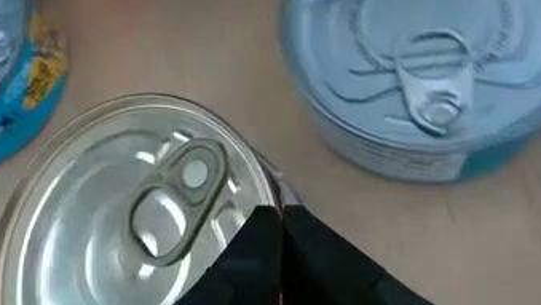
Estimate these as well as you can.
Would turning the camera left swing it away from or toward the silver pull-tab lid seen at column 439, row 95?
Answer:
away from
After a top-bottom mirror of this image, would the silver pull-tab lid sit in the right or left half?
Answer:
right
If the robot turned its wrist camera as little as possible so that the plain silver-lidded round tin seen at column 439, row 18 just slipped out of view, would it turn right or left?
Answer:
left
